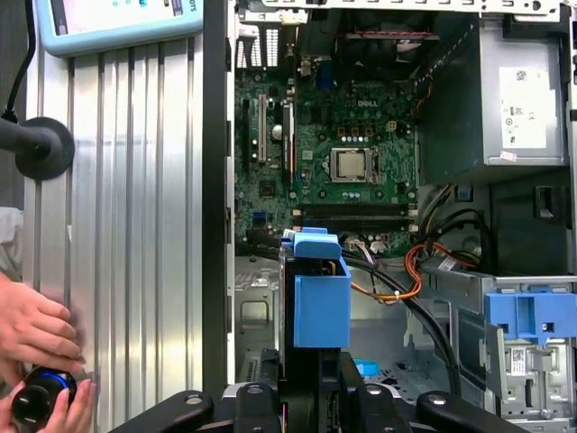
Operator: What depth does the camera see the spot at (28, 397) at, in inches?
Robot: 16.3 inches
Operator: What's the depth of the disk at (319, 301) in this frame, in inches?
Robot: 4.8 inches
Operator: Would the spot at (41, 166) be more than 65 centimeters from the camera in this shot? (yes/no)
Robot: no
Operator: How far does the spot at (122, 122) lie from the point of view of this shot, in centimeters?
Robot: 47.6 centimeters
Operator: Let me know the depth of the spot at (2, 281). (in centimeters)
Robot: 44.9 centimeters
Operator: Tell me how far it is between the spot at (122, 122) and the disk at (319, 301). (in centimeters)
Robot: 45.3 centimeters
